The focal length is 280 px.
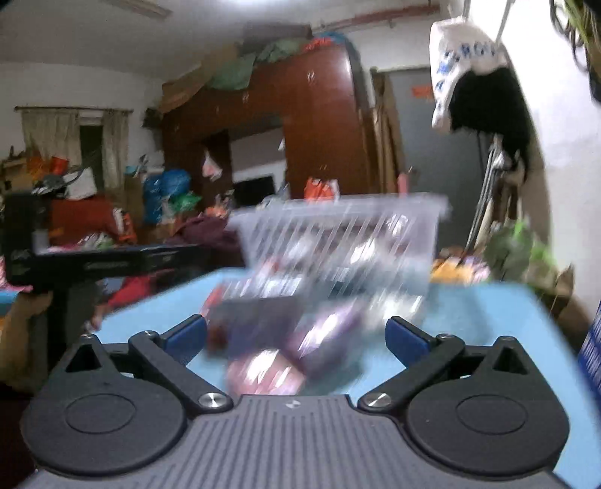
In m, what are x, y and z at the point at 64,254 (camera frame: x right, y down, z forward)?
(-0.170, 0.001, 0.150)

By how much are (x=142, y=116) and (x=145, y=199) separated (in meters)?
1.449

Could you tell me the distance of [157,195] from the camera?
3014 mm

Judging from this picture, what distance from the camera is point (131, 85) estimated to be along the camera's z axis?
3.063 meters

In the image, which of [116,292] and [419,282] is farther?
[116,292]

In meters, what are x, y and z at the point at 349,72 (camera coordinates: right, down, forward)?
(0.455, -1.626, 2.133)

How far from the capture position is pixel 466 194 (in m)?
2.232

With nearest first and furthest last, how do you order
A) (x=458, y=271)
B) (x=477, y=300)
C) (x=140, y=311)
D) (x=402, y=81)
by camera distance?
(x=477, y=300) → (x=140, y=311) → (x=458, y=271) → (x=402, y=81)

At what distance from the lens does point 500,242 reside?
0.709m

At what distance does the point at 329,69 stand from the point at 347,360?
104.99 inches

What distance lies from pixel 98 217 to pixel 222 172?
1.625m

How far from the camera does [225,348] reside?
11.15 inches

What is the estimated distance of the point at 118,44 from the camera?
218.2cm

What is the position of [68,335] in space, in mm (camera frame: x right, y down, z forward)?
(-196, 70, 171)

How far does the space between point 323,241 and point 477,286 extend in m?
0.240

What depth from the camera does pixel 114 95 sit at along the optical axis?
112.84 inches

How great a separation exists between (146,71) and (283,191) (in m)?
2.936

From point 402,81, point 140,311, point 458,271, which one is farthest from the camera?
point 402,81

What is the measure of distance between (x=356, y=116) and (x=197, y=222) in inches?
68.20

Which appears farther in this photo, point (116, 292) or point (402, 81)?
point (402, 81)

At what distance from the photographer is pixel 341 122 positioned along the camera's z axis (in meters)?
2.291

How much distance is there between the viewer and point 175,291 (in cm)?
49.1

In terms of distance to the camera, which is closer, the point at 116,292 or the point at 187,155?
the point at 116,292
